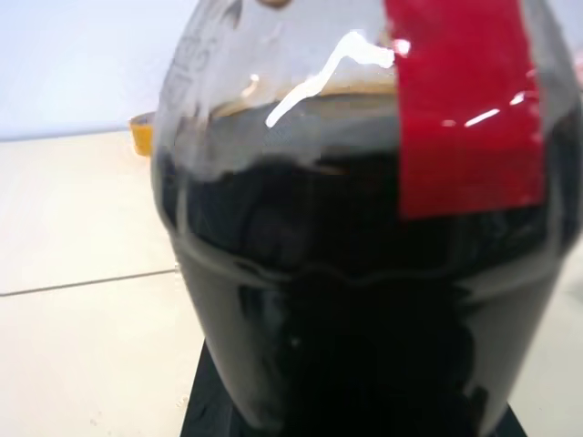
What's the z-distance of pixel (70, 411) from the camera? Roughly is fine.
0.15 meters
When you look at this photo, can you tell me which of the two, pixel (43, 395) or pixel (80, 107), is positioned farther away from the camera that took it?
pixel (80, 107)
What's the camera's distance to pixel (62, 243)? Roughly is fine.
0.26 meters
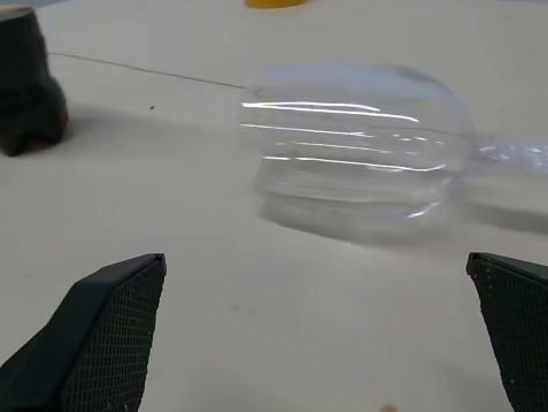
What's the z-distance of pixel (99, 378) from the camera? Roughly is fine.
0.07 meters
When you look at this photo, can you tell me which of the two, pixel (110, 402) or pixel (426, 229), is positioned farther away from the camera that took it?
pixel (426, 229)
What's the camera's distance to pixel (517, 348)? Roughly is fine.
0.08 meters
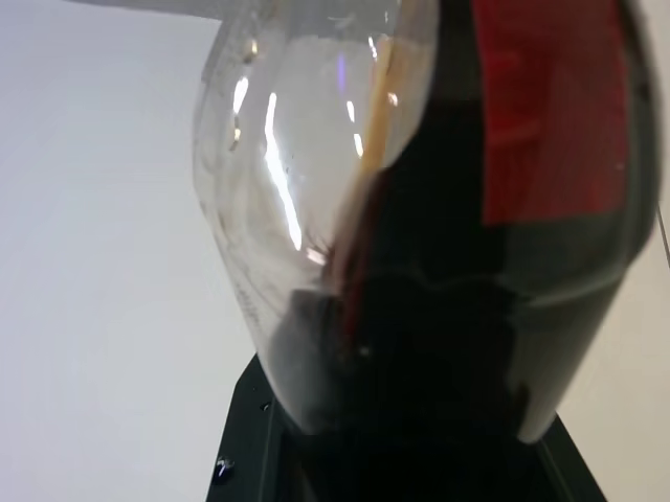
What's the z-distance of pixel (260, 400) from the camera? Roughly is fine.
0.07 meters
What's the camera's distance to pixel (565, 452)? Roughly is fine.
0.07 meters
